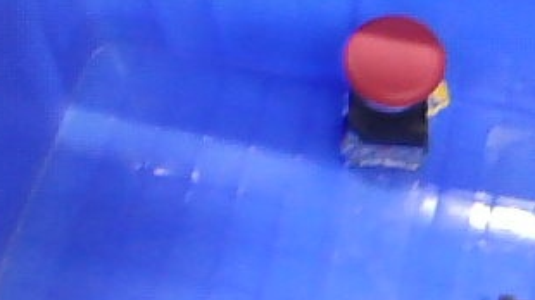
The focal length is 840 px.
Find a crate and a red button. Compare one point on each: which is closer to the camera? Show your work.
Crate: at (35, 88), depth ≈ 36.3 cm
Red button: at (396, 57), depth ≈ 30.7 cm
Comparison: 30.7 < 36.3
Answer: red button
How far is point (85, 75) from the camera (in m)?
0.397
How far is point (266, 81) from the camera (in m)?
0.390
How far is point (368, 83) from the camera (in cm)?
30.5
